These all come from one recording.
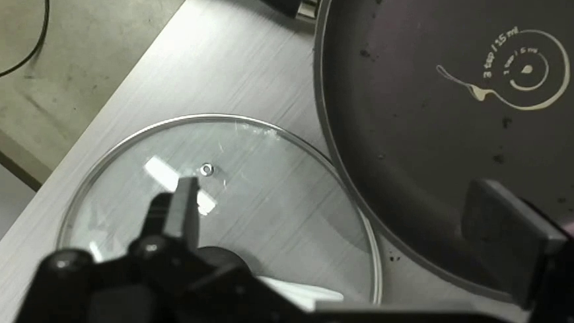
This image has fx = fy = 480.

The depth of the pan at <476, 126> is 369 millimetres.
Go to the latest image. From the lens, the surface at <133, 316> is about 112 millimetres away.
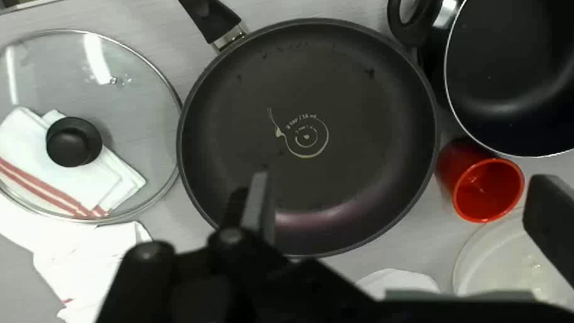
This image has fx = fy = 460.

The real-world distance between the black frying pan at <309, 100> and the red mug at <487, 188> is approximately 268 millimetres.
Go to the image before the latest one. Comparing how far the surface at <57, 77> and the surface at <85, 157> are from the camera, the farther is the surface at <57, 77>.
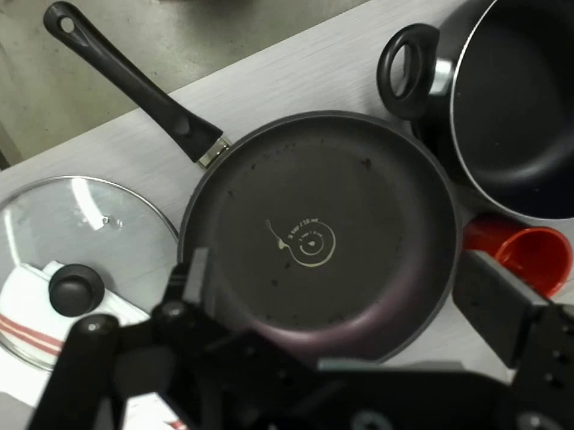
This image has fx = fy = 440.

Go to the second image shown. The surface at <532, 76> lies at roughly 574 millimetres from the camera.
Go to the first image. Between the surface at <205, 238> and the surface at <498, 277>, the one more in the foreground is the surface at <498, 277>.
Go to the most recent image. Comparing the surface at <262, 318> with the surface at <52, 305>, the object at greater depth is the surface at <262, 318>.
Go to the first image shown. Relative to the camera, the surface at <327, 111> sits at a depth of 311 millimetres.
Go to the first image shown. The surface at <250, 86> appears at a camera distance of 365 millimetres.
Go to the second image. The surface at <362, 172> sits 612 millimetres from the camera.
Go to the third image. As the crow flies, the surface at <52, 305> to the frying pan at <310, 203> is 304 millimetres.
